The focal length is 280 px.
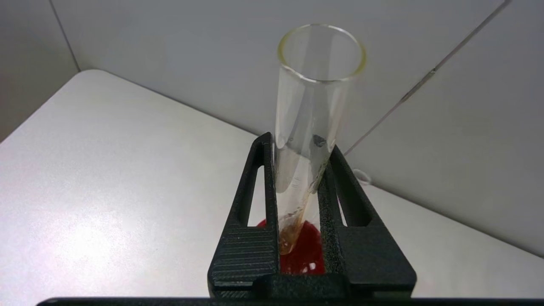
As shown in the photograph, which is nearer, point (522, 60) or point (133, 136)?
point (522, 60)

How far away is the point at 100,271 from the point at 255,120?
252 millimetres

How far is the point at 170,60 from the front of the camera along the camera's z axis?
1.131ft

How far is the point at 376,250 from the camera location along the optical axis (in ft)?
0.239

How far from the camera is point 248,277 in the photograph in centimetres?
6.8

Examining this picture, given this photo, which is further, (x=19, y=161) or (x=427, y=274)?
(x=427, y=274)

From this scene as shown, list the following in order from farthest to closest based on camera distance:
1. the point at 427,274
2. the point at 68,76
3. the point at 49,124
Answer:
1. the point at 68,76
2. the point at 427,274
3. the point at 49,124

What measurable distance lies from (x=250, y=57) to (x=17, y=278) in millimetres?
316

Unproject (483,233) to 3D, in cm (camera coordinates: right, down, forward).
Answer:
(34.4, 13.3, 43.6)

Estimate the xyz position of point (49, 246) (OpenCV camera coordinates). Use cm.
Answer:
(-22.4, 9.7, 27.6)

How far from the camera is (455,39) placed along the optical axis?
23.1 cm

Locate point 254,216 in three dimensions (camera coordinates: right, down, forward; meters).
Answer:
(-0.018, 0.083, 0.347)

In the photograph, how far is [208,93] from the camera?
1.229 ft

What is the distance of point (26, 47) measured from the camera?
404mm

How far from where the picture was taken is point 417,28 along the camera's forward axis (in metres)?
0.233

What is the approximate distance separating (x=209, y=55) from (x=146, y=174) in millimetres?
165

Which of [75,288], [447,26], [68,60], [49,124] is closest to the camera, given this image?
[447,26]

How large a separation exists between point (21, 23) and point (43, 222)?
27.6cm

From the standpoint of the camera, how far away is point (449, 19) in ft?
0.723

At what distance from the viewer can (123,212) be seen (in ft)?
1.018

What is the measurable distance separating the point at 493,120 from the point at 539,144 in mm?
60

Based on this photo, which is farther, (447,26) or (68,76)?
(68,76)

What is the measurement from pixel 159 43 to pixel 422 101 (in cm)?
30.6
